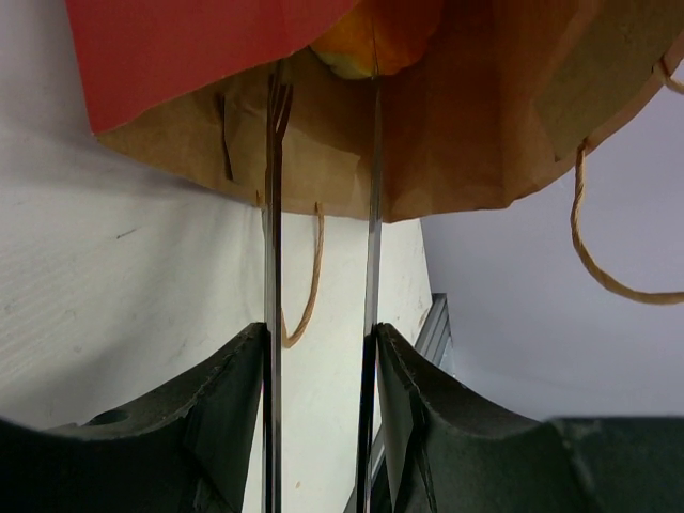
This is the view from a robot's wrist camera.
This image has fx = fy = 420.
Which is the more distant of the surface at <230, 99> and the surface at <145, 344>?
The surface at <230, 99>
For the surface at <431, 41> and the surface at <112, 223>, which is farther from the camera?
The surface at <431, 41>
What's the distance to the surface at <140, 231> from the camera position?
Approx. 17.1 cm
